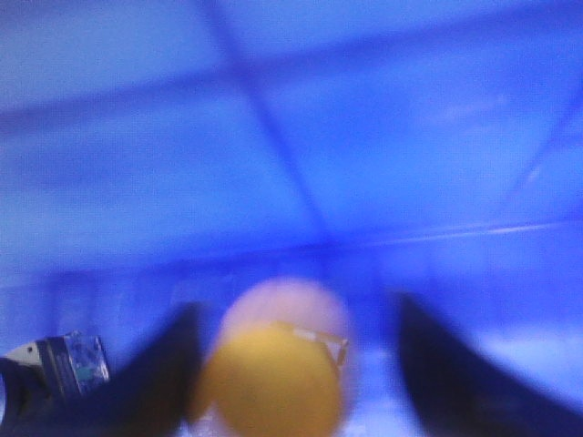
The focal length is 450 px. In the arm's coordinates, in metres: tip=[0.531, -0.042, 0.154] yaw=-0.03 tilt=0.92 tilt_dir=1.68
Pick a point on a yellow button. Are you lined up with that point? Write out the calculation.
Yellow button: at (274, 377)
Where the gripper would land if lowered vertically: (300, 331)
Offset right in the picture ≈ -0.005 m
Offset up in the picture ≈ -0.012 m
Picture right, in the arm's axes = (cos(yaw), sin(yaw)) = (cos(-0.03), sin(-0.03)) = (1.000, -0.030)
Picture up, in the arm's axes = (-sin(yaw), cos(yaw)) = (0.030, 1.000)
Move = offset right × picture right + offset up × picture up = -0.005 × (1.000, -0.030) + (-0.012) × (0.030, 1.000) = (-0.005, -0.012) m
Target = tip + move = (0.531, -0.042) + (-0.005, -0.012) = (0.526, -0.054) m
Length of the move = √((-0.005)² + (-0.012)²) = 0.013 m
Lined up (within 0.02 m)? 0.013 < 0.02, so yes
